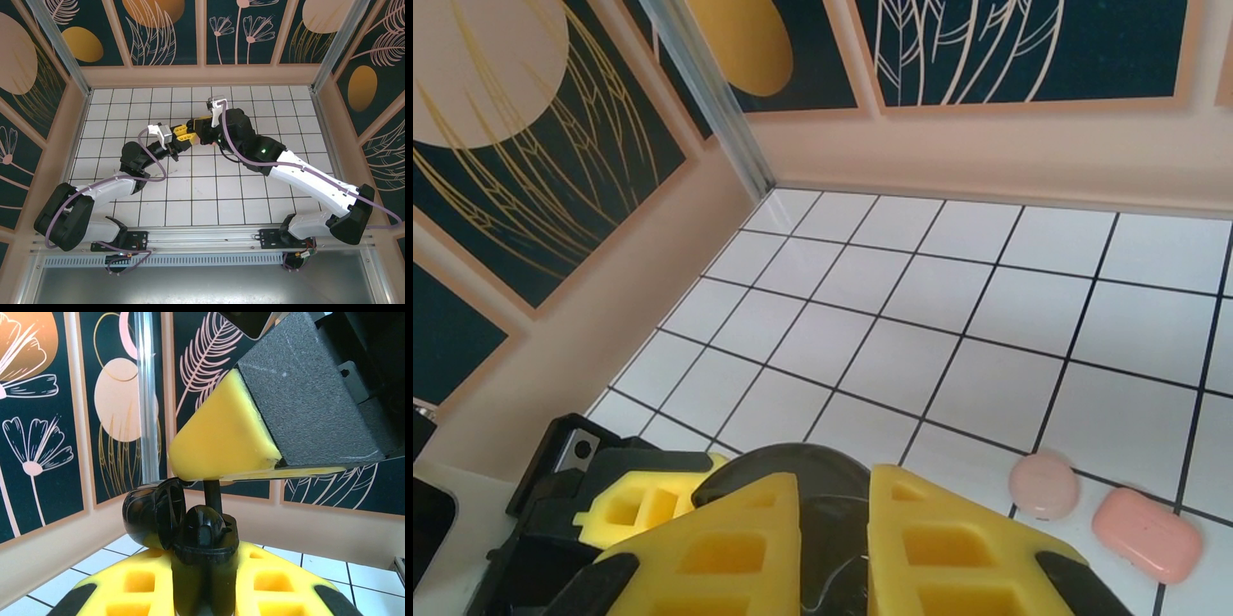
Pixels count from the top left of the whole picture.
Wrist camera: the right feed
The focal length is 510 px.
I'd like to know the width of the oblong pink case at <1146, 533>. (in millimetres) 42 mm
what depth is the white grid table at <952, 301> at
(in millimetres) 544 mm
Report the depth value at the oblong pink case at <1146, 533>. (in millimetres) 333 mm
